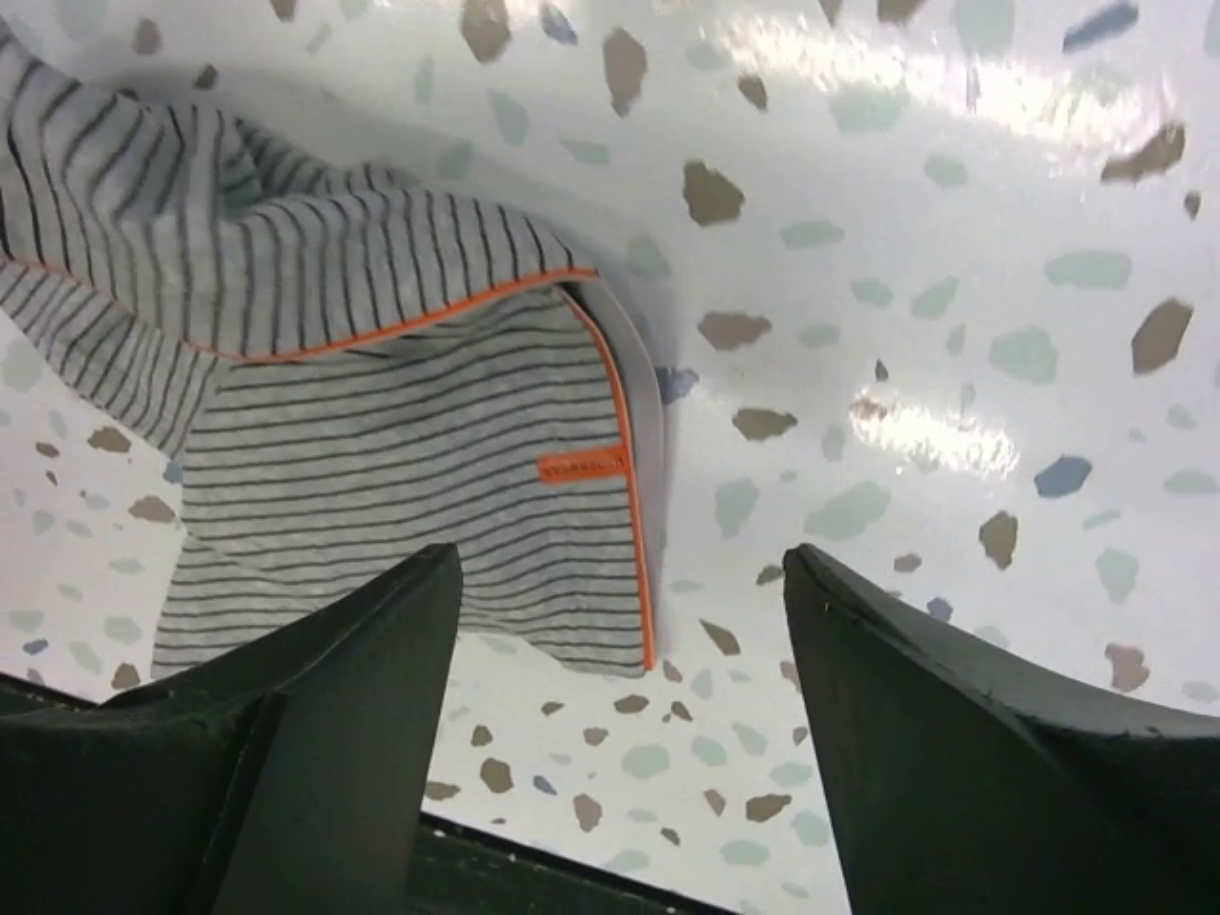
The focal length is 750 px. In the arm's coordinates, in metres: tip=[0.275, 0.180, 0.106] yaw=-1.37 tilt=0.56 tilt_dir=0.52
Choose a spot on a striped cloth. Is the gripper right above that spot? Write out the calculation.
Striped cloth: pixel (370, 361)
Where the gripper would land: (680, 424)
Offset right in the picture: about -0.092 m
Offset up in the picture: about 0.022 m
Picture right, in the arm's axes = (cos(yaw), sin(yaw)) = (cos(-1.37), sin(-1.37)) = (0.199, -0.980)
Picture up, in the arm's axes = (-sin(yaw), cos(yaw)) = (0.980, 0.199)
Move = offset right * picture right + offset up * picture up = -0.092 * (0.199, -0.980) + 0.022 * (0.980, 0.199) = (0.003, 0.095) m
Target = tip + move = (0.275, 0.180) + (0.003, 0.095) = (0.278, 0.275) m
Distance to move = sqrt(0.003^2 + 0.095^2) = 0.095 m
Lined up (within 0.02 m)? 0.095 >= 0.02, so no
